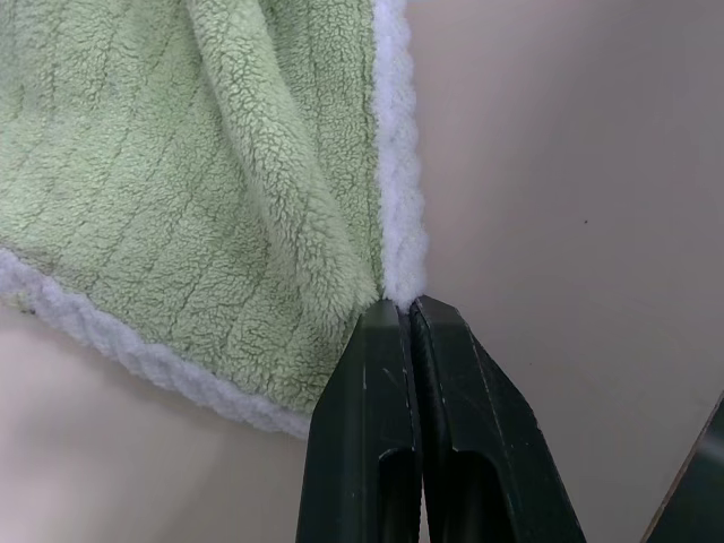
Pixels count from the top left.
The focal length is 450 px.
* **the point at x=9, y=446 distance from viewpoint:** 10.0 centimetres.
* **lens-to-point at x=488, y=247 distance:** 9.4 centimetres.
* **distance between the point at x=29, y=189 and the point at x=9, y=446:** 6.1 centimetres.
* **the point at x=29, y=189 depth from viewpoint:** 10.7 centimetres.
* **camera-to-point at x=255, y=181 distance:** 9.3 centimetres.
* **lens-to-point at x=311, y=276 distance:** 8.9 centimetres.
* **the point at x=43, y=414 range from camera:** 10.0 centimetres.
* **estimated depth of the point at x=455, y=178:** 9.6 centimetres.
